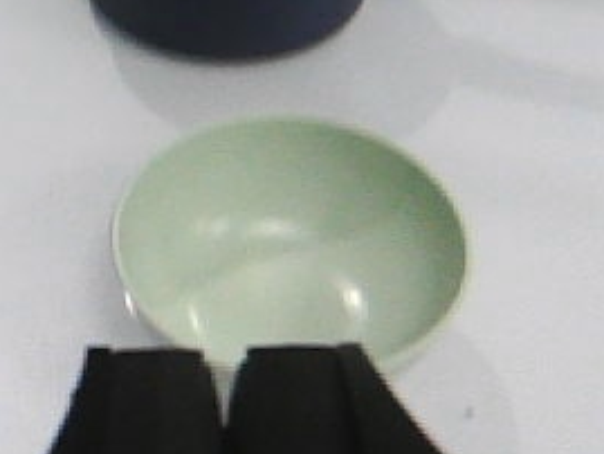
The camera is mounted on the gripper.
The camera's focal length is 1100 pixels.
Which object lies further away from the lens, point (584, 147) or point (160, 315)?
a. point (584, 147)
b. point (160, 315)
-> a
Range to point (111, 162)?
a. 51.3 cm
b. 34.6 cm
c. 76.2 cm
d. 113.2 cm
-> a
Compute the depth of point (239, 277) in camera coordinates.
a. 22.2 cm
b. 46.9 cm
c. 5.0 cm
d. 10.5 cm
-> b
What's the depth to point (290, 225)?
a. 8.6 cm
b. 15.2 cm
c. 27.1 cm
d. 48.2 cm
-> d
